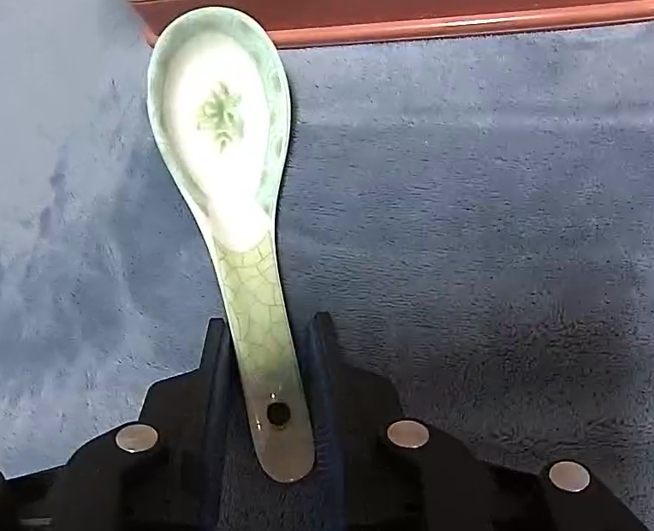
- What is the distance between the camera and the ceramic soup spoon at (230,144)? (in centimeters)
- 13 cm, roughly.
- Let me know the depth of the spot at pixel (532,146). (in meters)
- About 0.12 m.
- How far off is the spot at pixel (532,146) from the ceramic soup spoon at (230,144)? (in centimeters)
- About 8 cm apart.
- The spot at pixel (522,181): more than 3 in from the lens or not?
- Yes.
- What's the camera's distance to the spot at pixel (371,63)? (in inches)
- Looks like 6 in.
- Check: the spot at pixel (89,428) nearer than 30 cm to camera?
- Yes.
